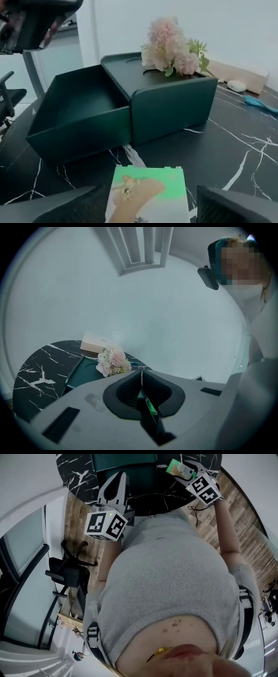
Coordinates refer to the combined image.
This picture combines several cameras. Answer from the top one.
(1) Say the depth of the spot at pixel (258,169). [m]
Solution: About 0.131 m.
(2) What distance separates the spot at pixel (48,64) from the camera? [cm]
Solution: About 134.9 cm.
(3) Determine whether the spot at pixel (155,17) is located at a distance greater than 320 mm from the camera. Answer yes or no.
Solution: Yes.
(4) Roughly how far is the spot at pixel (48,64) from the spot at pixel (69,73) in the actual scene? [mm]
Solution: About 1415 mm.
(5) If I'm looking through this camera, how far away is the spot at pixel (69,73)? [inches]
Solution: About 12.3 in.
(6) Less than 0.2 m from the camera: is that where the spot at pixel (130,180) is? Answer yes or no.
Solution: Yes.
